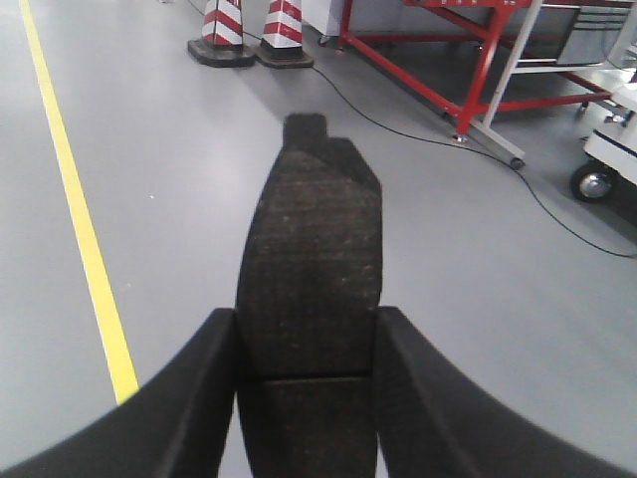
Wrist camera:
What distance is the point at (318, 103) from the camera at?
The point at (318, 103) sits 2.80 meters from the camera.
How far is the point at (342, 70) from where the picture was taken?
Judging by eye, the point at (342, 70) is 3.28 meters from the camera.
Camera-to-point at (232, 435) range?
The point at (232, 435) appears at a camera distance of 1.12 meters.
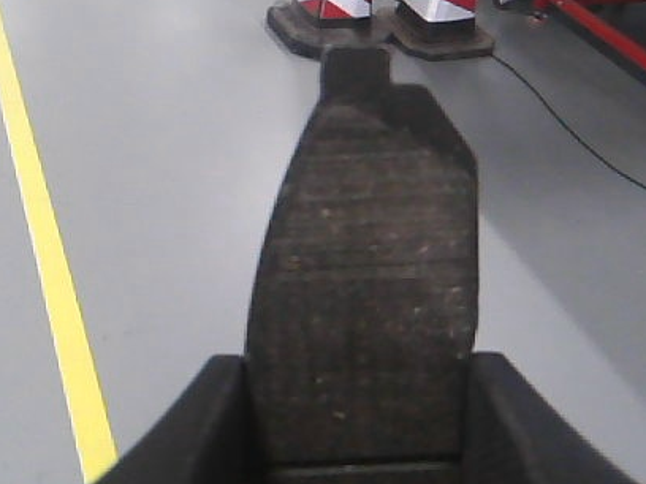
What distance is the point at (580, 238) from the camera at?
The point at (580, 238) sits 1.97 meters from the camera.
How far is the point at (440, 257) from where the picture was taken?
Judging by eye, the point at (440, 257) is 0.11 meters from the camera.
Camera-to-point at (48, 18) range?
The point at (48, 18) appears at a camera distance of 2.47 meters.
